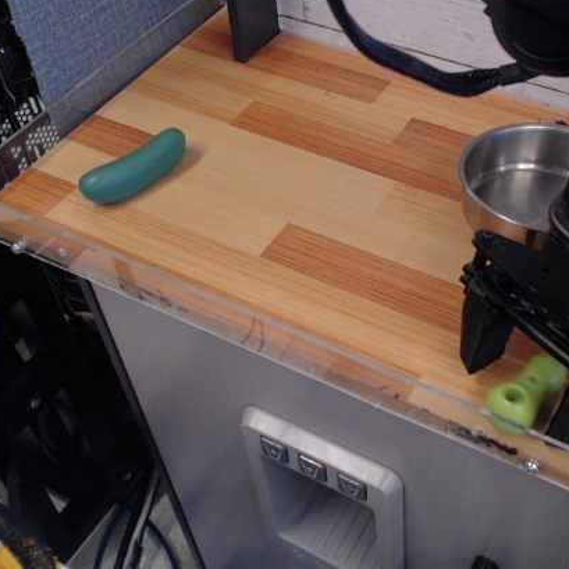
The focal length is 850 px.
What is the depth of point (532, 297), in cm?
35.7
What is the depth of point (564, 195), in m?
0.329
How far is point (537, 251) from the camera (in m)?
0.379
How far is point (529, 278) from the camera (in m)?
0.365
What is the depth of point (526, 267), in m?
0.370
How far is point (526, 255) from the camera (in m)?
0.376
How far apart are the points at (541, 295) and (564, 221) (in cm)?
4.2
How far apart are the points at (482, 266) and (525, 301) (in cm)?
2.5
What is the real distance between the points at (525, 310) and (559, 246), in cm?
4.9
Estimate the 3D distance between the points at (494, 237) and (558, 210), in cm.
5.7
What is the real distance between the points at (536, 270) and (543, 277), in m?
0.004
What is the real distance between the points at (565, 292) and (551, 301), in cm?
0.9
